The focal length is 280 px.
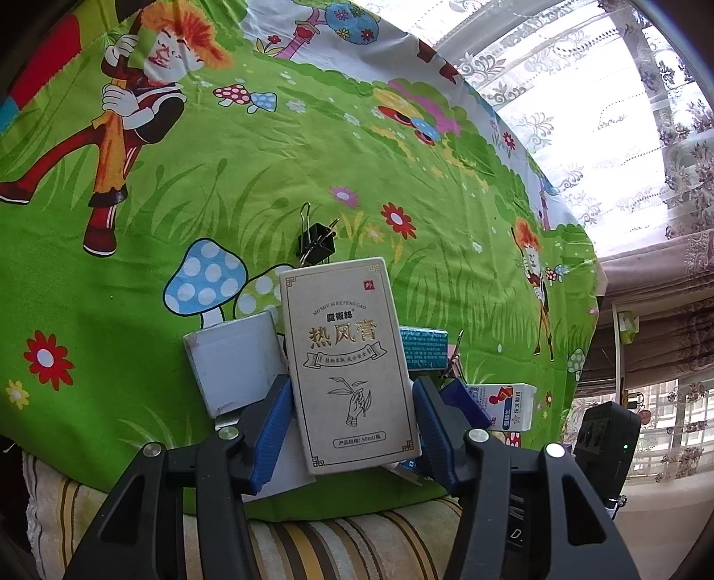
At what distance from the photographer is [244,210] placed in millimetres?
168

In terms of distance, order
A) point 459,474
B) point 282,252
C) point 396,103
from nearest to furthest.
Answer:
1. point 459,474
2. point 282,252
3. point 396,103

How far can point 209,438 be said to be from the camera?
7.0cm

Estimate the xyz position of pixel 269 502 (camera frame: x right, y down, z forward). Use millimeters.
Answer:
(-53, 124, 139)

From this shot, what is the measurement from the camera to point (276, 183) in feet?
0.60

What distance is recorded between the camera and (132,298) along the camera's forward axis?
0.12 m

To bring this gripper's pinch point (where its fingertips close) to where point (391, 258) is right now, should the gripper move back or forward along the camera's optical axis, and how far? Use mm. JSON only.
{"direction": "forward", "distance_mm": 97}

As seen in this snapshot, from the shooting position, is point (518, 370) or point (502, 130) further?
point (502, 130)

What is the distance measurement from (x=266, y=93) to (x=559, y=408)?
0.65 meters

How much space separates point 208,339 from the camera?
0.11 m

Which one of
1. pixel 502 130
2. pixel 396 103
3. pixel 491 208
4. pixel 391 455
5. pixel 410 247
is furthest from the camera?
pixel 502 130

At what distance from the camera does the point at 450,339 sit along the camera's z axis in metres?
0.25

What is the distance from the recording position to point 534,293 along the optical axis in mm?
392

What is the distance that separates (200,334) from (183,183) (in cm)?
11.4

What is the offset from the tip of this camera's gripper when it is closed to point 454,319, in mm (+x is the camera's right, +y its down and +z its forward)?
(100, -24, 126)

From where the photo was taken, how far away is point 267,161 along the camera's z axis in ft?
0.60

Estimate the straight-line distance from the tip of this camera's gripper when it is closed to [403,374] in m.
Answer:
0.03

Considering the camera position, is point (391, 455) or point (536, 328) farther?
point (536, 328)

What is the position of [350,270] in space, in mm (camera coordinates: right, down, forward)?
(-1, -18, 127)

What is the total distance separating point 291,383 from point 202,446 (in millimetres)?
50

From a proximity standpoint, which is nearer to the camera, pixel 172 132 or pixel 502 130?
pixel 172 132

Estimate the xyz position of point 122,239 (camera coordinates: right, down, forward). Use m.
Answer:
(-0.141, -0.042, 0.121)

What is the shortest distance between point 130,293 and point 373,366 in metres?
0.14

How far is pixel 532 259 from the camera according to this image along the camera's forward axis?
42.2cm

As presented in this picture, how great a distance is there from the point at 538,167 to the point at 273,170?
2.125 feet

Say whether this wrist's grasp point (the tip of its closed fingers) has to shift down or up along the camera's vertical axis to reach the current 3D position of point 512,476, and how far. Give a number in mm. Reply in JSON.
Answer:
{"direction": "down", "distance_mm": 17}

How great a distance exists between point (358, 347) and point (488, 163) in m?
0.45
